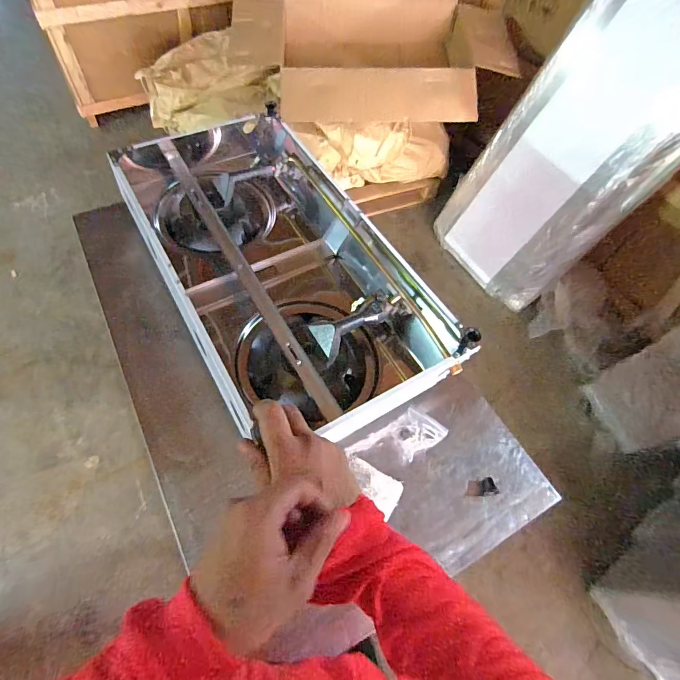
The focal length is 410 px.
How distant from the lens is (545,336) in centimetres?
178.4

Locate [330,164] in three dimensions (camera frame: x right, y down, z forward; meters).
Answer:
(-0.045, -0.709, 1.621)

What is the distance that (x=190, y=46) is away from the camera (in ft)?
5.545

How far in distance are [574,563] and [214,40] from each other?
2.398 m

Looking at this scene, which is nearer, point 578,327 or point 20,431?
point 20,431

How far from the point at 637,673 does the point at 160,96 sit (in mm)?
2621

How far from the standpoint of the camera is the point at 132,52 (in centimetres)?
194.0

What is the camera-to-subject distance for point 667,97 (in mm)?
1318

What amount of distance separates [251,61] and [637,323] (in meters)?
1.999

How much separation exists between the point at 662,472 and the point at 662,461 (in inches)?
1.32

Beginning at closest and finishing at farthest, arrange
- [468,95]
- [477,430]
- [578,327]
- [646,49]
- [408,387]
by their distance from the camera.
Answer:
1. [408,387]
2. [477,430]
3. [646,49]
4. [468,95]
5. [578,327]

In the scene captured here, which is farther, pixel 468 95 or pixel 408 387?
pixel 468 95

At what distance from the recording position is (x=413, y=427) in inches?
29.40

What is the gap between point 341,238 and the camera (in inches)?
33.74

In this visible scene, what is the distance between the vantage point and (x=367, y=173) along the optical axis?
184.3 cm

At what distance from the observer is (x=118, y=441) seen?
4.423 ft

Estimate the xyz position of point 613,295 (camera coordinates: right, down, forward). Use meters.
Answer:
(1.125, -0.192, 1.812)

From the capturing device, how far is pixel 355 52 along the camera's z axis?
6.047 ft

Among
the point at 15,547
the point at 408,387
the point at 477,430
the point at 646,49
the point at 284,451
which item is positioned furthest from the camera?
the point at 646,49

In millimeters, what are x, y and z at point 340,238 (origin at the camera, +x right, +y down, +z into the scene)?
(-5, -215, 858)

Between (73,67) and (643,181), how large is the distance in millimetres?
2486

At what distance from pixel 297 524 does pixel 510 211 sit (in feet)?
5.650

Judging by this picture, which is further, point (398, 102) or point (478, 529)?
point (398, 102)
